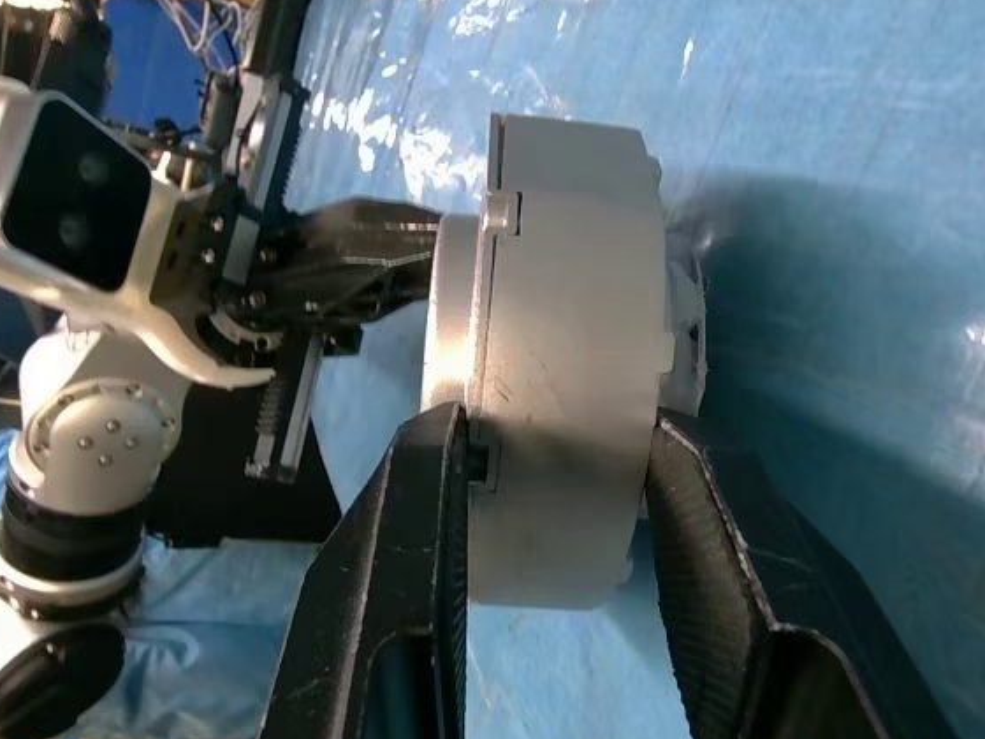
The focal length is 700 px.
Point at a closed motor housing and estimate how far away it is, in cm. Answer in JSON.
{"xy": [570, 396], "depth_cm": 8.9}
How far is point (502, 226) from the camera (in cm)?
9.5
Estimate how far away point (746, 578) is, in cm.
6.4
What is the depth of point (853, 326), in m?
0.11
